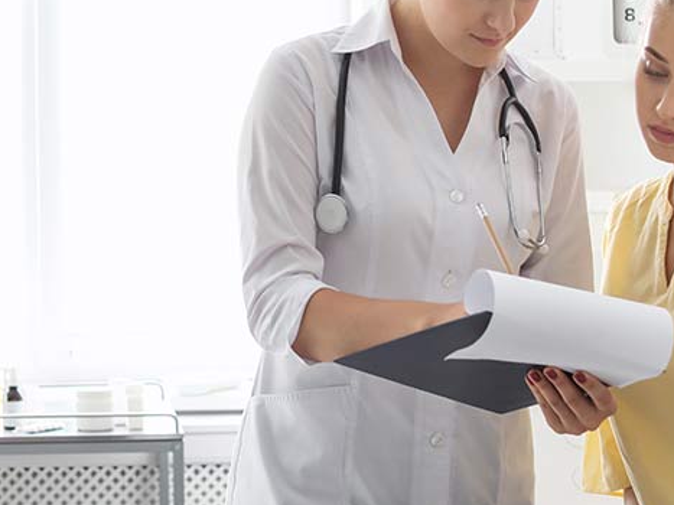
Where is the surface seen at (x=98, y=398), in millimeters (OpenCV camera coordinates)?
(-474, 291, 2743)

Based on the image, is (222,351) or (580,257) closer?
(580,257)

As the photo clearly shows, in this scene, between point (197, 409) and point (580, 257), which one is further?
point (197, 409)

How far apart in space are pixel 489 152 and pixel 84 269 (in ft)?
5.94

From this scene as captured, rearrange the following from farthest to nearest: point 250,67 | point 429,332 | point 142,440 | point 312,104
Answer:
point 250,67
point 142,440
point 312,104
point 429,332

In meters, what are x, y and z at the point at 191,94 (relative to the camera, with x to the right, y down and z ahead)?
(-0.34, -0.36, 3.16)

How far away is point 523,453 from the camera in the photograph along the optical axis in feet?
5.18

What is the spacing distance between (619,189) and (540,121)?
0.77 metres

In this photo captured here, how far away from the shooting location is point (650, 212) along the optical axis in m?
1.57

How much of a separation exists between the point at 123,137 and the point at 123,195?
133 mm

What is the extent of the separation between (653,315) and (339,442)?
0.45 metres

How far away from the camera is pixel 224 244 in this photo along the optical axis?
3.19 metres

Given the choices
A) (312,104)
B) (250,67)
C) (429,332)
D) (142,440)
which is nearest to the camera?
(429,332)

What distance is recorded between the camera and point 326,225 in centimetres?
147

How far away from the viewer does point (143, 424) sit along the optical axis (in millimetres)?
2734

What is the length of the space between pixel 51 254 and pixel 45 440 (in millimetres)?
642

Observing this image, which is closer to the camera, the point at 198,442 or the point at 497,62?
the point at 497,62

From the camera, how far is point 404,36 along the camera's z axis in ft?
5.14

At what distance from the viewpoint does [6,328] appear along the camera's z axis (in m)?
3.17

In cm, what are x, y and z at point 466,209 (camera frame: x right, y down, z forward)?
(14, -5, 151)

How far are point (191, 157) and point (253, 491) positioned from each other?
169cm

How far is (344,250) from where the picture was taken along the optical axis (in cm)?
151

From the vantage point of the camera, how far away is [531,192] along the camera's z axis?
5.10 feet
